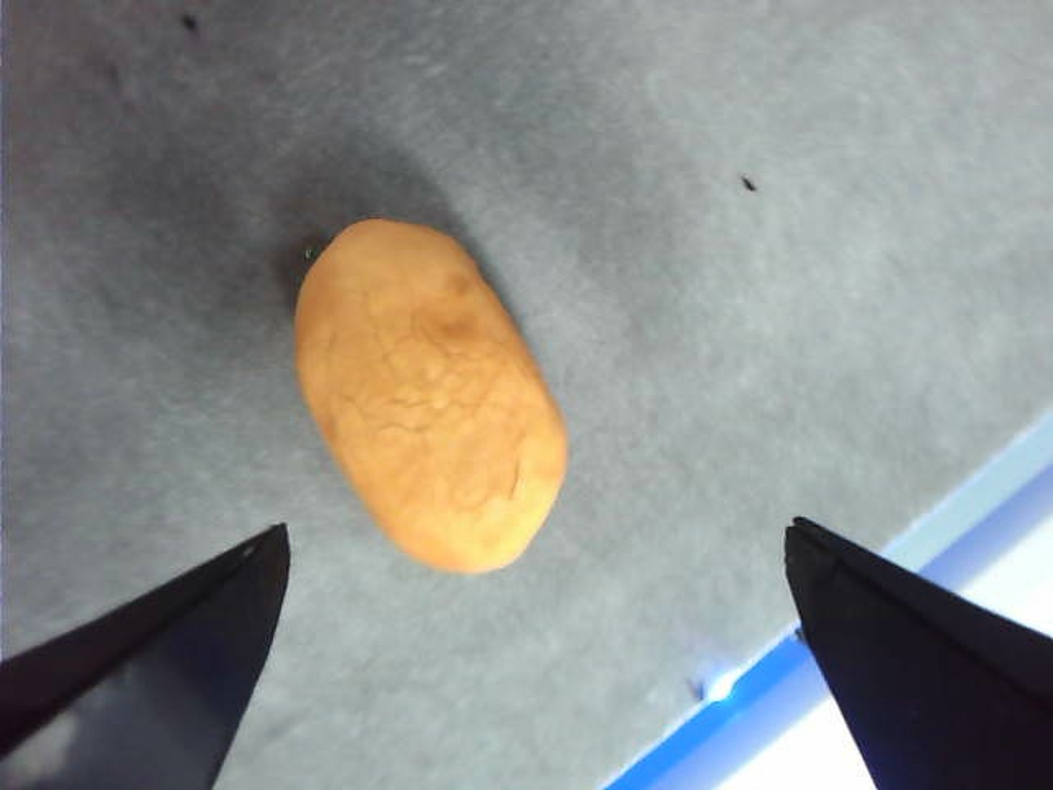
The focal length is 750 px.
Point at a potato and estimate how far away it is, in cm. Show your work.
Pixel: (433, 407)
Edges: (337, 235), (516, 557)
Apparent size = sqrt((516 - 337)^2 + (557 - 235)^2) = 368 px
Actual size: about 9.1 cm
Distance = focal length * actual size / apparent size = 750 * 9.1 / 368 = 18.5 cm
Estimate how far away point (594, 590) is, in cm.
24.1
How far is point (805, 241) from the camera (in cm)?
24.3
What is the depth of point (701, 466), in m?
0.244
